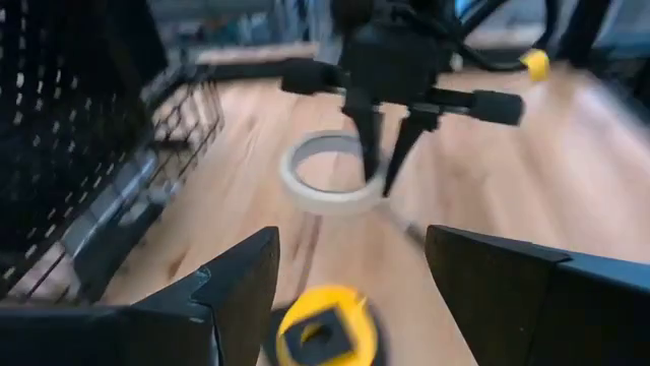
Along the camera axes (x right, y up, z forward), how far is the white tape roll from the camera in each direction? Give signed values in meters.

-0.005, -0.013, 0.260

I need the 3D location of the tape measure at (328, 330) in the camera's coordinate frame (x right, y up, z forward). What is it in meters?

0.001, -0.088, 0.200

